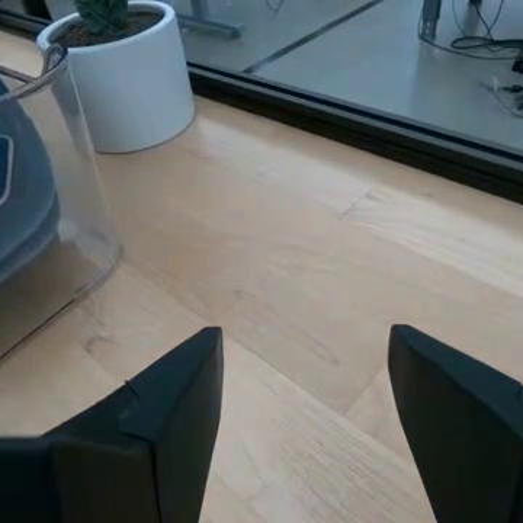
To point right at the white pot at pixel 128,73, the image-frame shift for the gripper is up.
To bring the tool in line with the white pot at pixel 128,73, nudge it left.
